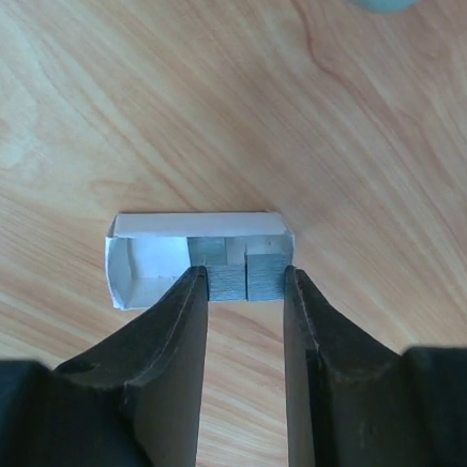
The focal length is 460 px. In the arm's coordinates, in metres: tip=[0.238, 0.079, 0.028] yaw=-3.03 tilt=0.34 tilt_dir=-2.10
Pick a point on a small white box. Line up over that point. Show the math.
Small white box: at (151, 256)
Going straight down, the gripper lands at: (224, 277)
Offset right in the image ≈ -0.022 m
Offset up in the image ≈ 0.004 m
Image right, in the arm's axes = (cos(yaw), sin(yaw)) = (cos(-3.03), sin(-3.03)) = (-0.994, -0.111)
Image up, in the arm's axes = (-sin(yaw), cos(yaw)) = (0.111, -0.994)
Move = offset right × image right + offset up × image up = -0.022 × (-0.994, -0.111) + 0.004 × (0.111, -0.994) = (0.022, -0.002) m
Goal = tip + move = (0.238, 0.079) + (0.022, -0.002) = (0.260, 0.077) m
Distance to move = √(0.022² + (-0.002)²) = 0.022 m
Lined up before moving (within 0.02 m)? 0.022 ≥ 0.02, so no
